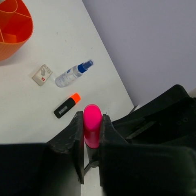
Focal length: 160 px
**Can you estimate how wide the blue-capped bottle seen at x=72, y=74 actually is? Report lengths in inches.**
1 inch.

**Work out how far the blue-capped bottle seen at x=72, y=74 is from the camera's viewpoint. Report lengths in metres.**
0.42 metres.

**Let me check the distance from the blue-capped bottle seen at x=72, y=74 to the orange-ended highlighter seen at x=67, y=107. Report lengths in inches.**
4 inches.

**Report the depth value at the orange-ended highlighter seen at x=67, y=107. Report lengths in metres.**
0.44 metres.

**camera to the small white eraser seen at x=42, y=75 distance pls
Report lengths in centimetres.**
41 centimetres.

